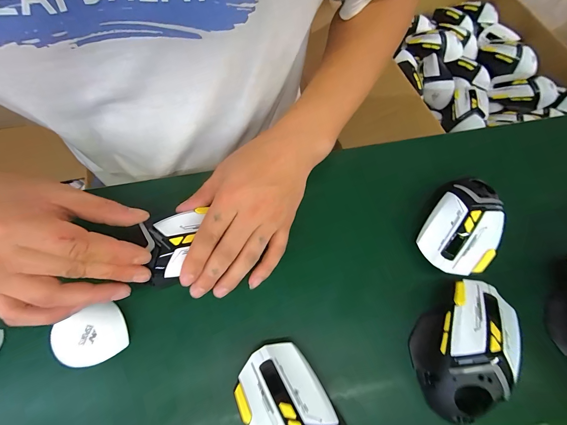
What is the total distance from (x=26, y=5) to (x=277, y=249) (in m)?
0.247

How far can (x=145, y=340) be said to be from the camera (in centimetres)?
24.7

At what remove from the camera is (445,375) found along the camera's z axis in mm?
211

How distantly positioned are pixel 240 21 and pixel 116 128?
161 millimetres

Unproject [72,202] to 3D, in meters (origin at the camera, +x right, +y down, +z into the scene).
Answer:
(-0.180, -0.008, 0.221)

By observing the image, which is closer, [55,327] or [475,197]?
[55,327]

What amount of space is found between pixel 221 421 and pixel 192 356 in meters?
0.058

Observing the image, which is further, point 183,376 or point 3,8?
point 183,376

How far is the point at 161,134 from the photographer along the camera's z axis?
0.274 m

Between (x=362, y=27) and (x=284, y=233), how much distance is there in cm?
23.3

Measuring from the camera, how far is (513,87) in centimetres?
53.3

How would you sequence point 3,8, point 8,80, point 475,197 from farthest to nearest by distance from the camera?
point 475,197
point 8,80
point 3,8

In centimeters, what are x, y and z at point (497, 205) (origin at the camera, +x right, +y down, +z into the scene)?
(20.9, -0.7, 25.4)

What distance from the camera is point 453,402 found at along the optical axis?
0.208 m

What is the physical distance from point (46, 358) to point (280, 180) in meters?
0.280

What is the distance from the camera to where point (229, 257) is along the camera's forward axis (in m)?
0.241

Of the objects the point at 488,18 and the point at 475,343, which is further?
the point at 488,18

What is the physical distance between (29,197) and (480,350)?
14.77 inches

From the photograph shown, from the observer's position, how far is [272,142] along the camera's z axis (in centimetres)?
25.4

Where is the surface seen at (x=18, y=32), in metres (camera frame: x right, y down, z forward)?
(-0.176, -0.120, 0.172)

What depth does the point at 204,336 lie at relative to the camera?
0.247 meters

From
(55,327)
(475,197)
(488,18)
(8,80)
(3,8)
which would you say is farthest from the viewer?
(488,18)

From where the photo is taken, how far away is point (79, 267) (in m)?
0.203
